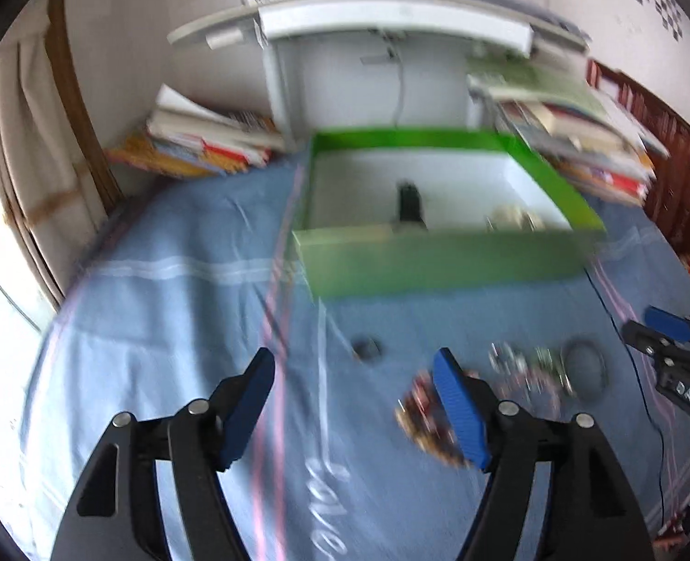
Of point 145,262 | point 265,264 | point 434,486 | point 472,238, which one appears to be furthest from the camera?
point 145,262

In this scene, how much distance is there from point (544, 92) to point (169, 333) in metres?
0.469

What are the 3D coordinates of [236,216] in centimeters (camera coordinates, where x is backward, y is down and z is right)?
(-33.1, -7.9, -13.5)

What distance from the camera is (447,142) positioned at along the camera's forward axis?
319 mm

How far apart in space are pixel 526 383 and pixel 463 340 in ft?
0.208

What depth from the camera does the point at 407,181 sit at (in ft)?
1.135

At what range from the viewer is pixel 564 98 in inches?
7.71

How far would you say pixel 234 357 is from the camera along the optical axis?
0.209 metres

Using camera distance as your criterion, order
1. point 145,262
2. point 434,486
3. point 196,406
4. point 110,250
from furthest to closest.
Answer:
point 110,250 → point 145,262 → point 434,486 → point 196,406

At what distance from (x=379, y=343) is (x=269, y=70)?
1.404 feet

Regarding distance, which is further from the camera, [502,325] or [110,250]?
[110,250]

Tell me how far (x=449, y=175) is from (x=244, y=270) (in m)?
0.290

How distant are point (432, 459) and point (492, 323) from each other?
0.121 metres

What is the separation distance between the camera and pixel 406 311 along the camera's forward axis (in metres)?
0.227

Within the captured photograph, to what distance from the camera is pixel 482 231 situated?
178mm

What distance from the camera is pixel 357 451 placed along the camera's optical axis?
15.9cm

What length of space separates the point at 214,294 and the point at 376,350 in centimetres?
15.9

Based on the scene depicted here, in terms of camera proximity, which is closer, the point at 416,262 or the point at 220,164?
the point at 416,262

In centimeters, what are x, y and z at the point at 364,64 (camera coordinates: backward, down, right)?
(-40.2, -38.7, 3.2)

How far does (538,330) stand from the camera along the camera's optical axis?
201 mm

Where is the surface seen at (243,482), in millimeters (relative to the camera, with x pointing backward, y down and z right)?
(-145, 134, -68)

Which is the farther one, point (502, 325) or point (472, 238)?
point (502, 325)

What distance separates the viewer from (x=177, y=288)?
0.254 meters
